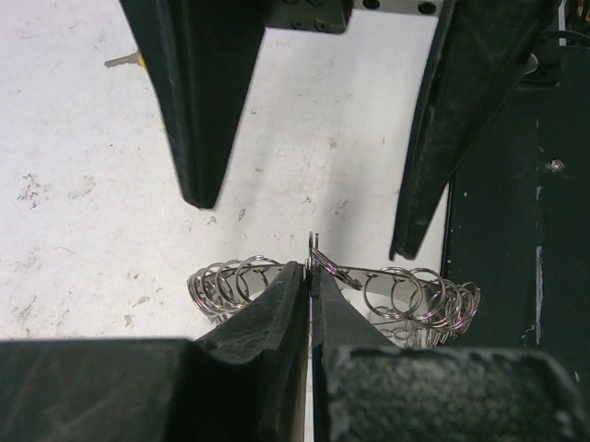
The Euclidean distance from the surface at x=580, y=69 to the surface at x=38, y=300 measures 48.9cm.
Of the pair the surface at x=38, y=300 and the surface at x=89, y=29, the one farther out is the surface at x=89, y=29.
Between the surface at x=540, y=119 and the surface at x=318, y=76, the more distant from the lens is the surface at x=318, y=76.
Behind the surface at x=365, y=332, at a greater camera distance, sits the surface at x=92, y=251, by 24.6cm.
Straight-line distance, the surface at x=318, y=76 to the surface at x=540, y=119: 19.7cm.
